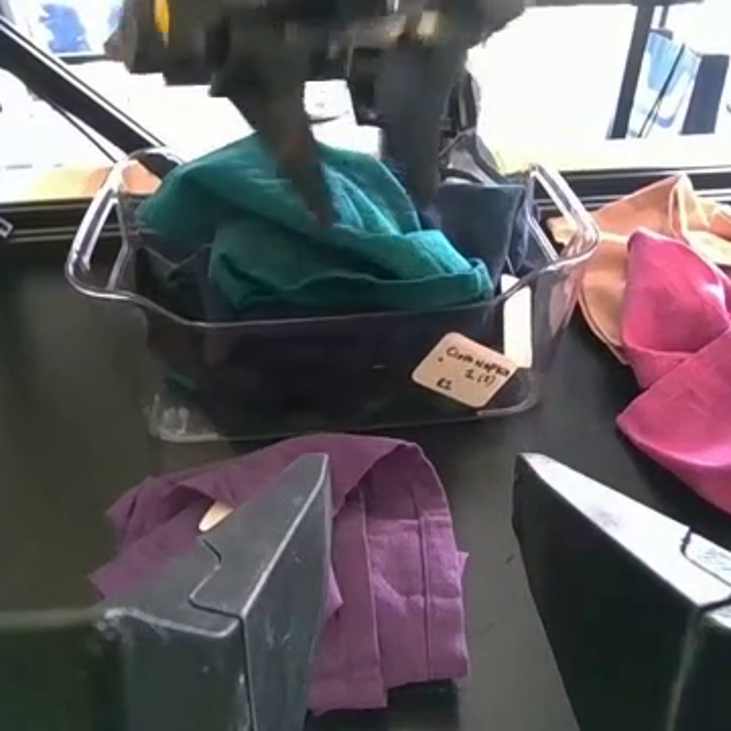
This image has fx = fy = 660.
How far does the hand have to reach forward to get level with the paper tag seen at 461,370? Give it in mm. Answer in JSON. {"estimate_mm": 214}
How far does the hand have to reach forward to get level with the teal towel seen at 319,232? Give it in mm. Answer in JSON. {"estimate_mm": 204}
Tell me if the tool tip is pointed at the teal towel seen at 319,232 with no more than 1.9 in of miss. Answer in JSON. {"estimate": true}
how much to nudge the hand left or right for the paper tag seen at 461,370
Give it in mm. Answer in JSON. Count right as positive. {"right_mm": 35}
